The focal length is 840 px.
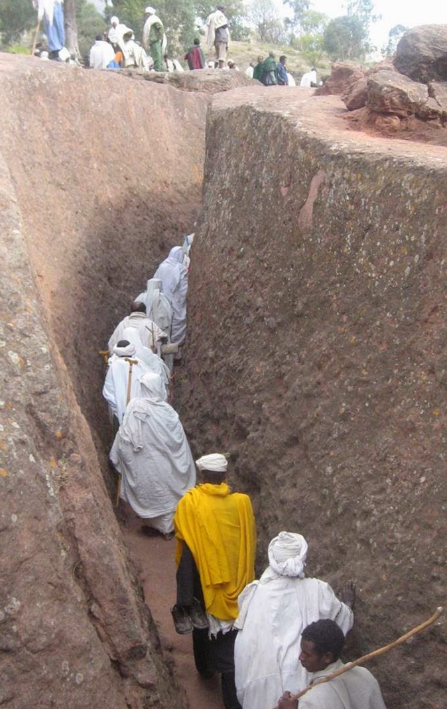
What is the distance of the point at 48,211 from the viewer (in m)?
8.02

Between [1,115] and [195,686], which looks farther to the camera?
[1,115]

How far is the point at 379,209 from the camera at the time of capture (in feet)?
16.4

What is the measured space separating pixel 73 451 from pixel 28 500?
58 centimetres

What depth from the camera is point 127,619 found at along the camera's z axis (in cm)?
406

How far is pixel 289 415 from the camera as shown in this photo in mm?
5585

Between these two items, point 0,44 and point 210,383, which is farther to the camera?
point 0,44

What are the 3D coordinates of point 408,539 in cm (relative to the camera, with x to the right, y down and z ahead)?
(93, 93, 424)

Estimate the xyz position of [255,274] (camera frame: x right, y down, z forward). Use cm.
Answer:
(25, -63, 665)

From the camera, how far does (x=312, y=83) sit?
1993cm

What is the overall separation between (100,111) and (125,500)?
17.1ft

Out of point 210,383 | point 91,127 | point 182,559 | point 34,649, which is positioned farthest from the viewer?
point 91,127

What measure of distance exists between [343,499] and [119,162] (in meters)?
6.57

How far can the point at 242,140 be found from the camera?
24.6ft

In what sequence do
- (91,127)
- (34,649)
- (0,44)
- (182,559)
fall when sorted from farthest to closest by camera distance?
(0,44) > (91,127) > (182,559) > (34,649)

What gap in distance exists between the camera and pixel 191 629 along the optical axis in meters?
4.88

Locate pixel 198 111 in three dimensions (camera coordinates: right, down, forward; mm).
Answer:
(-373, -3637, 12520)

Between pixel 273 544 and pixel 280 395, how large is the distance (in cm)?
188

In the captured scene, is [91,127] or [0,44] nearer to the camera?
[91,127]

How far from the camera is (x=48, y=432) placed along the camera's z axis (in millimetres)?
4302

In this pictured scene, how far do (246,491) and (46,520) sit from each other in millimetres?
2414

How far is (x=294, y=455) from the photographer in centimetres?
547

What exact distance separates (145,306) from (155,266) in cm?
165
